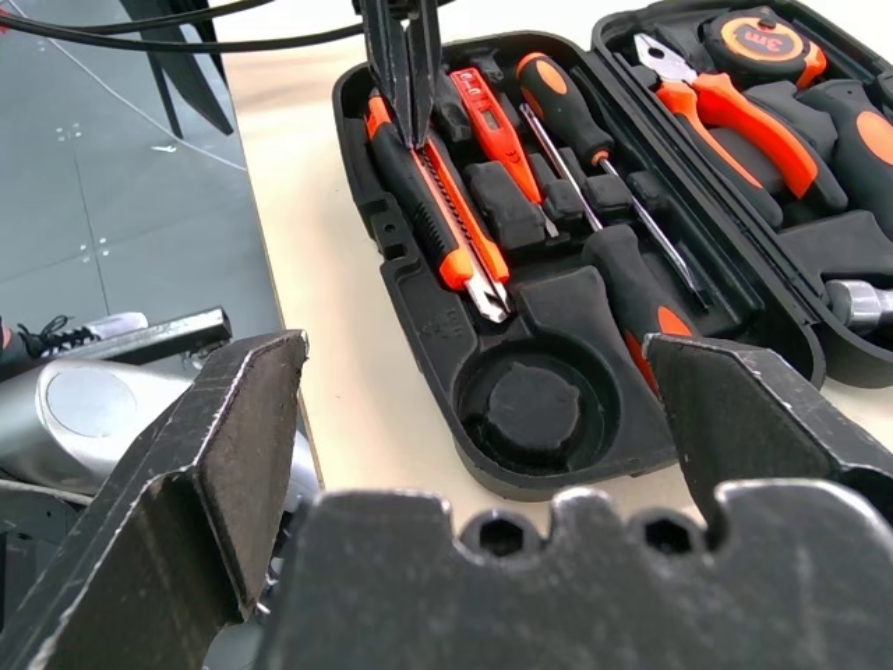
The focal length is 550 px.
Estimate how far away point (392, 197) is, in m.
0.24
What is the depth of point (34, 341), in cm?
94.3
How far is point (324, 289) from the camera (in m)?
0.25
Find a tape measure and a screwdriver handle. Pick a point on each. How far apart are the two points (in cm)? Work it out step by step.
Tape measure: pixel (751, 45), depth ≈ 30.0 cm
Screwdriver handle: pixel (550, 91), depth ≈ 28.4 cm
Gap across the image ≈ 11.9 cm
Depth gap = 30.0 − 28.4 = 1.6 cm
Total distance = √(gap across the image² + depth gap²) = √(11.9² + 1.6²) = 12.0 cm
